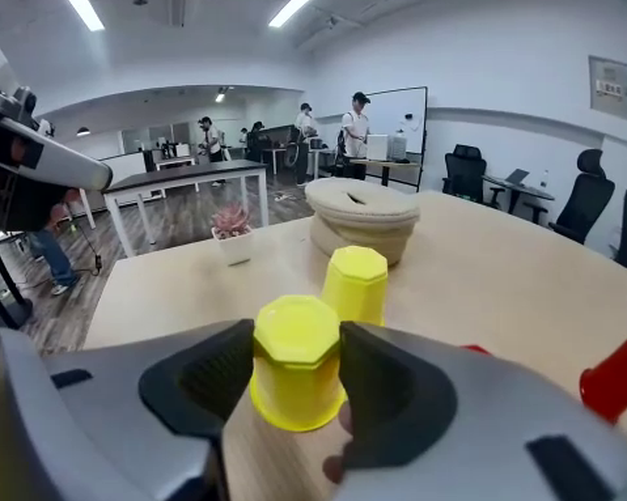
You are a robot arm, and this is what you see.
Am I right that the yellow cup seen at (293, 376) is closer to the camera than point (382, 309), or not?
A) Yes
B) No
A) Yes
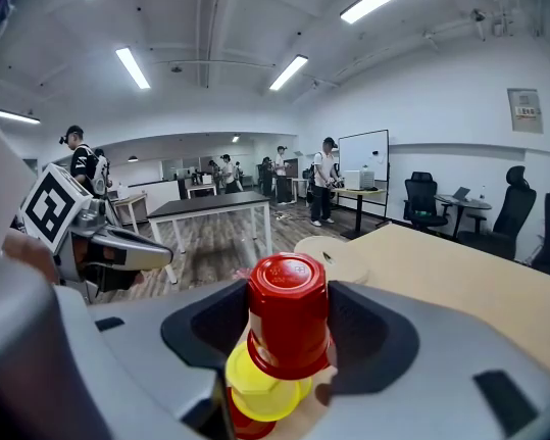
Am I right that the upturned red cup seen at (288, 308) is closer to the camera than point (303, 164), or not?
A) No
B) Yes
B) Yes
